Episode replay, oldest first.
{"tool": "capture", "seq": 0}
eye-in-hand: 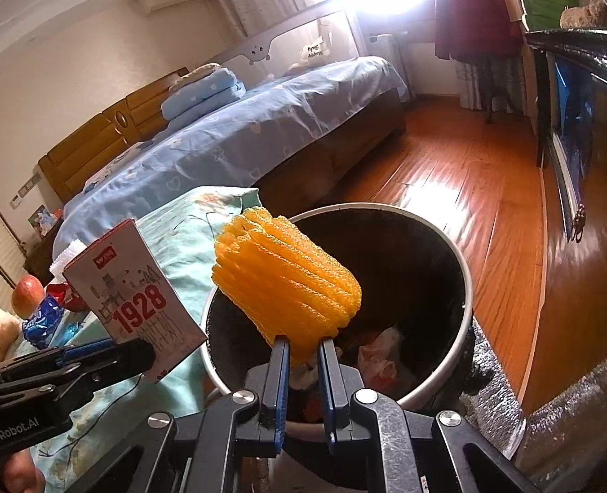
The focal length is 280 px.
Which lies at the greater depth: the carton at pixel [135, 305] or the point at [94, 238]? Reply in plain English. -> In this photo, of the carton at pixel [135, 305] and the point at [94, 238], the more distant one is the point at [94, 238].
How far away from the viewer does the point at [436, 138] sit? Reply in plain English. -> Relative to the camera, the point at [436, 138] sits at a depth of 138 centimetres.
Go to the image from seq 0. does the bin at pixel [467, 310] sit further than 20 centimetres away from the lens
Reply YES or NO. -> NO.
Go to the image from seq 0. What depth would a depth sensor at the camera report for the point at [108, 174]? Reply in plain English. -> The z-distance from the camera to the point at [108, 174] is 167 centimetres.
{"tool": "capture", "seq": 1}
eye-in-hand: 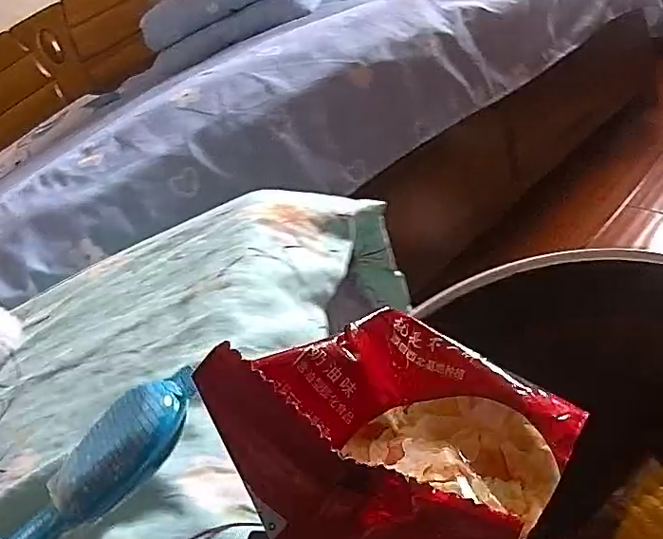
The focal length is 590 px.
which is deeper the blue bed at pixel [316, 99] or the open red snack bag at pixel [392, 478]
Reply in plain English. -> Of the blue bed at pixel [316, 99] and the open red snack bag at pixel [392, 478], the more distant from the viewpoint is the blue bed.
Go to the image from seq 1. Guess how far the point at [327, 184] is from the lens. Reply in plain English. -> The distance from the camera to the point at [327, 184] is 81 centimetres.
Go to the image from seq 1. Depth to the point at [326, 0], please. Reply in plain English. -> The point at [326, 0] lies at roughly 191 centimetres from the camera.
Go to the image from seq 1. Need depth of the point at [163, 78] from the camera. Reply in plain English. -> Measured from the camera, the point at [163, 78] is 188 centimetres away.
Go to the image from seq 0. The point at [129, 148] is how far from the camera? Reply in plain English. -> The point at [129, 148] is at a depth of 197 centimetres.
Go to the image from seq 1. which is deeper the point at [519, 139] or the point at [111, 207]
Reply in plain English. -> Of the point at [519, 139] and the point at [111, 207], the one with the larger depth is the point at [519, 139].
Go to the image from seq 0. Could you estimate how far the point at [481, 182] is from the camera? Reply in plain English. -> The z-distance from the camera to the point at [481, 182] is 97 centimetres.
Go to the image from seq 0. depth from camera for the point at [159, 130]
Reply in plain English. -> The point at [159, 130] lies at roughly 229 centimetres from the camera.
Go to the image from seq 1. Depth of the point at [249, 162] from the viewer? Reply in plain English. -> The scene depth at the point at [249, 162] is 74 centimetres.
